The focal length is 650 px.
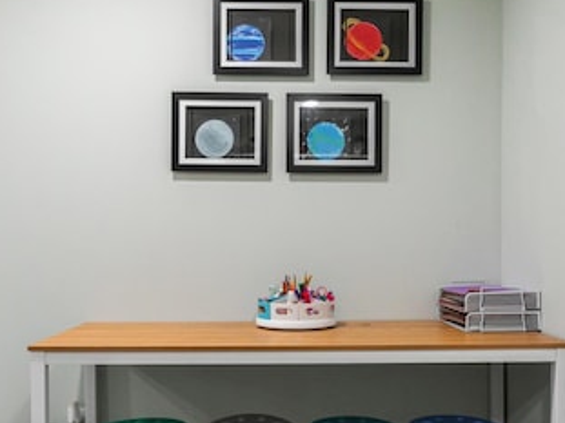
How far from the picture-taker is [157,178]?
8.40ft

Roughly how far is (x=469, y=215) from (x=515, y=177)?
235 mm

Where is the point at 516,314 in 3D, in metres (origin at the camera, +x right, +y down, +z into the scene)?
(0.79, 0.35, 2.16)

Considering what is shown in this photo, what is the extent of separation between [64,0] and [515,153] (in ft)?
5.95

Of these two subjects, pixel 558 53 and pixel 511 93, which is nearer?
pixel 558 53

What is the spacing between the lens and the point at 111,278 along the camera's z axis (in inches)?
99.9

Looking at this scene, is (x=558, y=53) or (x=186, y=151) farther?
(x=186, y=151)

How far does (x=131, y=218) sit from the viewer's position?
255cm

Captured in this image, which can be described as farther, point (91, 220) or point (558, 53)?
point (91, 220)

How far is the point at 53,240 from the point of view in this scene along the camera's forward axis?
254 centimetres

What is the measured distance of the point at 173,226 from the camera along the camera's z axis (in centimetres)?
255

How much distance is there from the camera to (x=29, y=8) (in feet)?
8.47

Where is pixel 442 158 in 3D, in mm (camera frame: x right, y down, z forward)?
(631, -206, 2573)

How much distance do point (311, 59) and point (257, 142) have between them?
1.29 ft

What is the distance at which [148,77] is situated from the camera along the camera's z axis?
2580mm

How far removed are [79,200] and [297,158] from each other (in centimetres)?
86

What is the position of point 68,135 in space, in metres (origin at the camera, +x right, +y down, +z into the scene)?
(-0.83, -0.29, 2.56)

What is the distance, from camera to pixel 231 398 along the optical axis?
2.53 metres

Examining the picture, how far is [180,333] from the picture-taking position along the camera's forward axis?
2210mm

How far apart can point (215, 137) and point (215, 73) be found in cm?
25

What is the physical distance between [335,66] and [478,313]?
42.7 inches
